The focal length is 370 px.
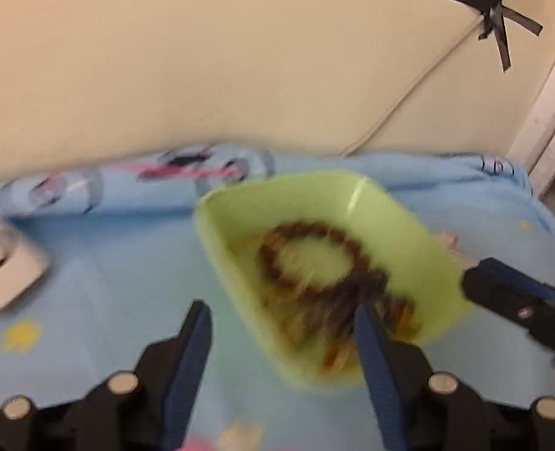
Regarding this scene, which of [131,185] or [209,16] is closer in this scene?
[209,16]

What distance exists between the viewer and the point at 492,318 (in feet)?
1.03

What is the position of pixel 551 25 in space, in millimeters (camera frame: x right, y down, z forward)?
(419, -309, 396)

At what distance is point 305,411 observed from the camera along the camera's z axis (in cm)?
21.6

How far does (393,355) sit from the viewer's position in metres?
0.09

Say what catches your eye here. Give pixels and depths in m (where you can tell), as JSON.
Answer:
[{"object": "light blue cartoon-print cloth", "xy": [108, 290], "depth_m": 0.244}, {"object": "pale green tray", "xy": [404, 229], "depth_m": 0.312}, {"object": "dark brown beaded bracelet", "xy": [312, 247]}]

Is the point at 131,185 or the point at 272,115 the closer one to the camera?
the point at 131,185

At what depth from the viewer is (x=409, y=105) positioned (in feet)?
1.32

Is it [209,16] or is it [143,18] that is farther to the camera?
[209,16]

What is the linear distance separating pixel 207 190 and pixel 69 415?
24.6 cm

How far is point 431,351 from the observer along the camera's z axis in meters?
0.27

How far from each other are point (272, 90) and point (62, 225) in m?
0.21

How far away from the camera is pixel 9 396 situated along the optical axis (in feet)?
0.54

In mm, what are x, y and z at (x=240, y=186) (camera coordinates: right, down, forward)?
(-29, -30, 290)

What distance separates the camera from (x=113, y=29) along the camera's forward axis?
22.1cm

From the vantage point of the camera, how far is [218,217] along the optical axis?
0.28m

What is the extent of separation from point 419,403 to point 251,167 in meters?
0.27
